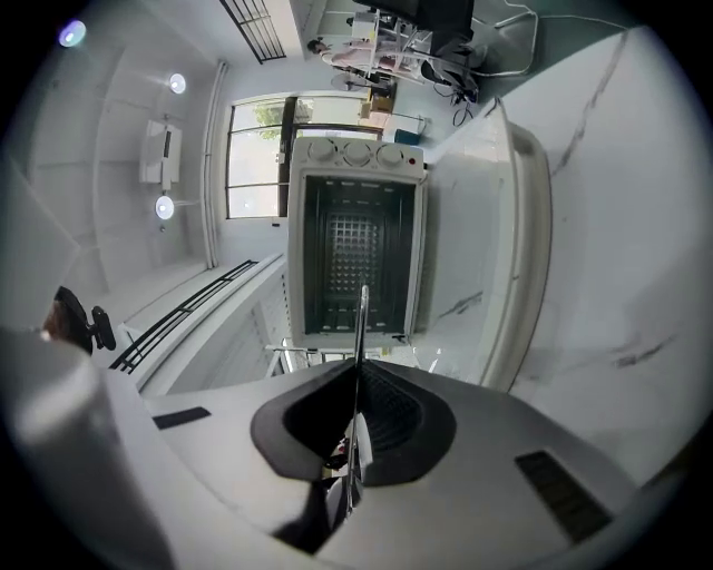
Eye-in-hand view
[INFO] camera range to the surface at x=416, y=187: 0.30m
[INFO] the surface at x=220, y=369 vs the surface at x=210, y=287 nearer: The surface at x=220, y=369
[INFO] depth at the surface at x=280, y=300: 4.48m
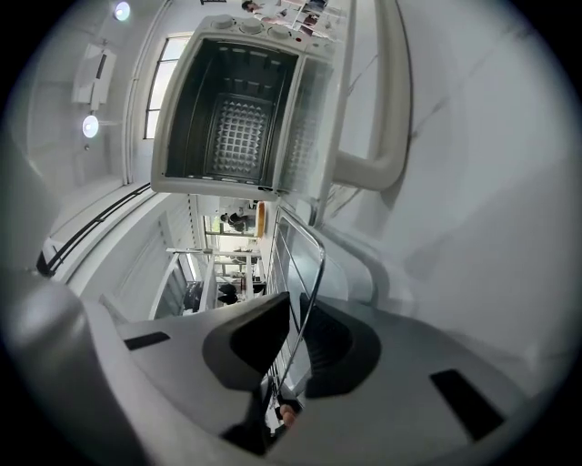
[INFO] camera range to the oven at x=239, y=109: 0.38m
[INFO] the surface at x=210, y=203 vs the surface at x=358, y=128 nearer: The surface at x=358, y=128
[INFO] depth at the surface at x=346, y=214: 0.12m
